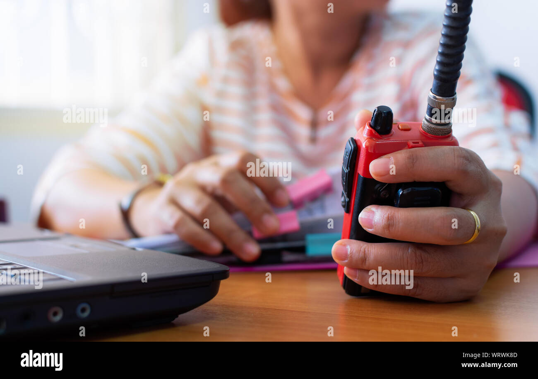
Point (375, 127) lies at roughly 416 mm from the camera.
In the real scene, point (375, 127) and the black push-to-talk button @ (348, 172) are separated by 33 mm, point to point.
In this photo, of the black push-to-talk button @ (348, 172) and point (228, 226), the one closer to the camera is the black push-to-talk button @ (348, 172).
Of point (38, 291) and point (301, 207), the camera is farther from point (301, 207).
